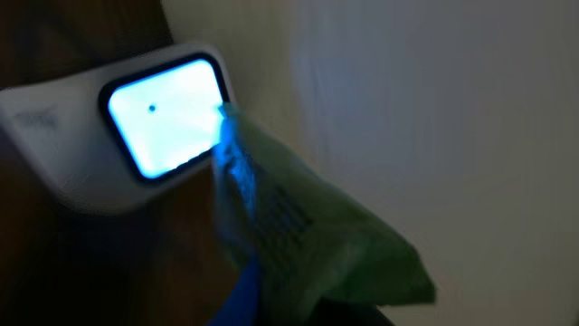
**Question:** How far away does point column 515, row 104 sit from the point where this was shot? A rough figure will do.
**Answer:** 19 centimetres

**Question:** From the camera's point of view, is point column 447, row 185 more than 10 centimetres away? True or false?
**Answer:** true

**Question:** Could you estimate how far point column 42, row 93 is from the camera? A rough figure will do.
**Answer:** 14 centimetres

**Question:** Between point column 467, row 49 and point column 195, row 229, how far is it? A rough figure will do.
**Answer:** 30 centimetres

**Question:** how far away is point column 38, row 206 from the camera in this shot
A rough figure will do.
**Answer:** 19 centimetres

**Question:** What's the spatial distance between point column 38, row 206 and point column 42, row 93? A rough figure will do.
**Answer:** 9 centimetres

